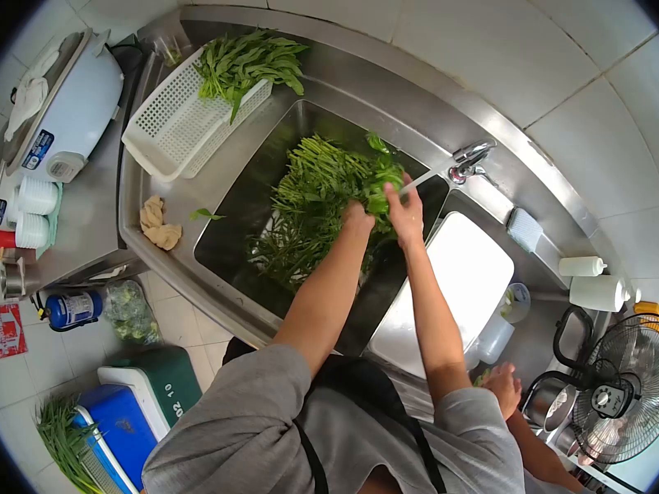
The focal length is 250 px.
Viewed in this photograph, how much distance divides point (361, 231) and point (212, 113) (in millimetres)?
470

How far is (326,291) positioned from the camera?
0.311m

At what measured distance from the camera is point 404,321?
1.674 ft

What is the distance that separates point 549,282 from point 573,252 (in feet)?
0.890

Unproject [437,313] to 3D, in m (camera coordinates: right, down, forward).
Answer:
(0.164, 0.101, 0.348)

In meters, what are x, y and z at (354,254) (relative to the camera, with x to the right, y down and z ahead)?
(0.039, 0.011, 0.396)

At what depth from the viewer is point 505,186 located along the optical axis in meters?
0.479

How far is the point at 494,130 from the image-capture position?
37.2cm

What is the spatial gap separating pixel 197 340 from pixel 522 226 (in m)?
1.580

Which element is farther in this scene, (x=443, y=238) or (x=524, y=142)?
(x=443, y=238)

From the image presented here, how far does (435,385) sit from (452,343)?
69 millimetres

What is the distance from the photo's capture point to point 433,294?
1.182 ft

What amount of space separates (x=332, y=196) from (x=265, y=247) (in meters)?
0.306

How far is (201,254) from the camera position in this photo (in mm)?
855

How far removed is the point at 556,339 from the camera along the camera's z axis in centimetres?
45.7

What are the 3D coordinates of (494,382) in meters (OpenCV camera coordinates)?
(0.301, 0.249, 0.341)

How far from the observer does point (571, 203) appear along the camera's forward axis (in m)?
0.356

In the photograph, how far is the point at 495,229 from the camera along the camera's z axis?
2.070 feet

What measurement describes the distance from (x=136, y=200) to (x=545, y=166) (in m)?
0.917
